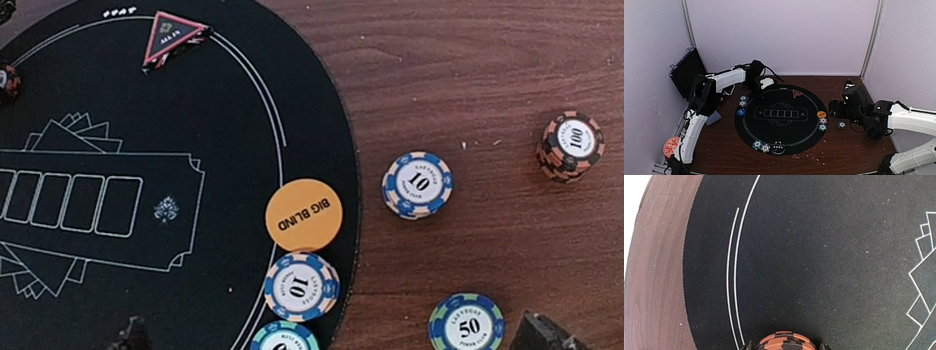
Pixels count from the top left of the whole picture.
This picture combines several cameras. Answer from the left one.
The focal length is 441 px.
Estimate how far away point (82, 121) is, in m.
0.338
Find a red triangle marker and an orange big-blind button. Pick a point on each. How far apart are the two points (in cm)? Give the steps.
Red triangle marker: pixel (174, 38), depth ~ 35.7 cm
Orange big-blind button: pixel (304, 214), depth ~ 26.8 cm
Gap in the image plane ~ 17.3 cm
Depth gap = 35.7 - 26.8 = 8.9 cm
Distance = sqrt(gap in the image plane**2 + depth gap**2) = sqrt(17.3**2 + 8.9**2) = 19.5 cm
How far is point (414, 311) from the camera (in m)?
0.234
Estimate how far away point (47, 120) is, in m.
0.346
